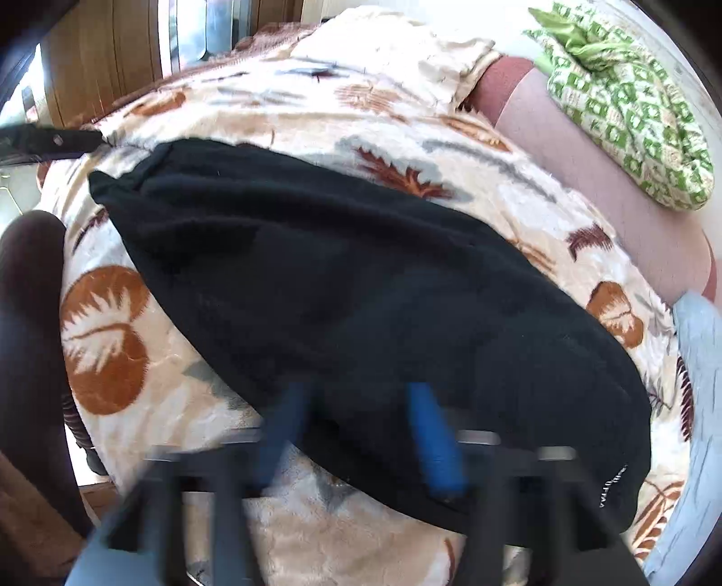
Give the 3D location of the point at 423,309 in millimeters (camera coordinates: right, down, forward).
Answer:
(39, -1, 160)

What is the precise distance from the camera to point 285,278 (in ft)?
0.50

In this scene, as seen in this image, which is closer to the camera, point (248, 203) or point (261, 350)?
point (261, 350)

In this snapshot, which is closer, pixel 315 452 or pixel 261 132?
pixel 315 452

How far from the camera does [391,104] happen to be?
1.185 feet

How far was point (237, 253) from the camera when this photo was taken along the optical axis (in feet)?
0.51

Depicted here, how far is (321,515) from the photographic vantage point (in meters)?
0.11

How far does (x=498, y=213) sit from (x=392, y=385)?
23.9 centimetres

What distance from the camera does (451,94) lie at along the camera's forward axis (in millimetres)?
385

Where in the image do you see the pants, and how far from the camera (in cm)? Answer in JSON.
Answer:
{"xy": [361, 292], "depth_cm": 16.0}

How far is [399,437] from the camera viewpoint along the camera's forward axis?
0.401ft

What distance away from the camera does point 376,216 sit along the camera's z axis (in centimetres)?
17.7

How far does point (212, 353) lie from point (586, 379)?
23.0cm

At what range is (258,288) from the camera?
150 mm

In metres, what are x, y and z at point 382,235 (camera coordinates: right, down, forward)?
(0.017, -0.050, 0.178)

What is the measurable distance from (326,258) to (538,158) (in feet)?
1.77

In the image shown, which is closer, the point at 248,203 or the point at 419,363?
the point at 419,363

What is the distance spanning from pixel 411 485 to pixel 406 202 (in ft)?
0.63
